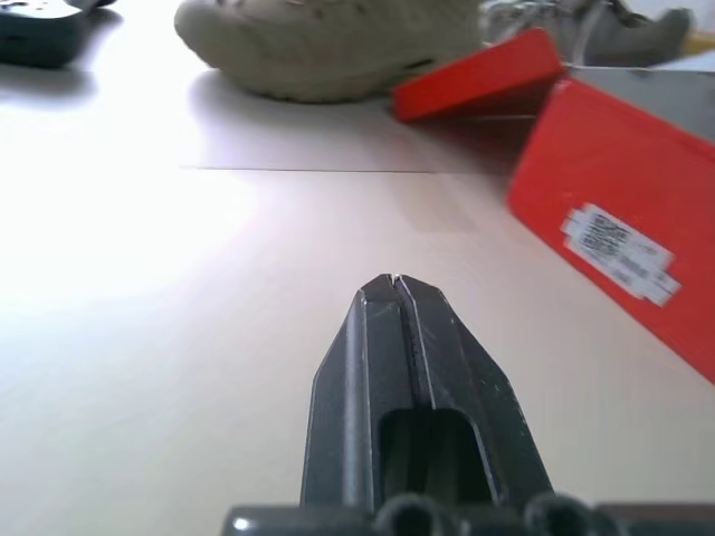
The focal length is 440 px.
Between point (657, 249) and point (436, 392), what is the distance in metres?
0.189

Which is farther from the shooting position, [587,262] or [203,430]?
[587,262]

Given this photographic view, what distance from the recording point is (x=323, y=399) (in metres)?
0.066

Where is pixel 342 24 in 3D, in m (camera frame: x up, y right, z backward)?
(0.153, -0.009, -0.271)

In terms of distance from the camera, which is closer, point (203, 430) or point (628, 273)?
point (203, 430)

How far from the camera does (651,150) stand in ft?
0.633

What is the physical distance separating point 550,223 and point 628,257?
0.045 m

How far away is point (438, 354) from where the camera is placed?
6.7 centimetres

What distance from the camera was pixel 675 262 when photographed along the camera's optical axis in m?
0.194

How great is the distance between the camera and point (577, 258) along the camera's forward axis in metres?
0.235

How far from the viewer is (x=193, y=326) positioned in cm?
15.3

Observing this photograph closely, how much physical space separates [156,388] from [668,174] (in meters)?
0.218

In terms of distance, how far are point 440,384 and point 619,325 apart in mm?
190

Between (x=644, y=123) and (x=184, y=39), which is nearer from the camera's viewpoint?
(x=644, y=123)

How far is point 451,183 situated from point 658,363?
0.145 m

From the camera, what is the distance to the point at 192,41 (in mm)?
283

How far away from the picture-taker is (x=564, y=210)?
23.4 cm

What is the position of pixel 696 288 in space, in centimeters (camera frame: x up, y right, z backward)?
(-0.8, 14.7, -18.9)

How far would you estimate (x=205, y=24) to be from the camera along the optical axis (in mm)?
272

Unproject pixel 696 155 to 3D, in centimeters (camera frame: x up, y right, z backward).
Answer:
(4.7, 14.0, -17.9)

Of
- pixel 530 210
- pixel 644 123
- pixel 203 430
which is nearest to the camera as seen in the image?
pixel 203 430

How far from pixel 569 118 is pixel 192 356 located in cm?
20.7

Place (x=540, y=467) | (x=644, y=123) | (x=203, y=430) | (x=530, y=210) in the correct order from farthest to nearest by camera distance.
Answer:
(x=530, y=210) > (x=644, y=123) > (x=203, y=430) > (x=540, y=467)
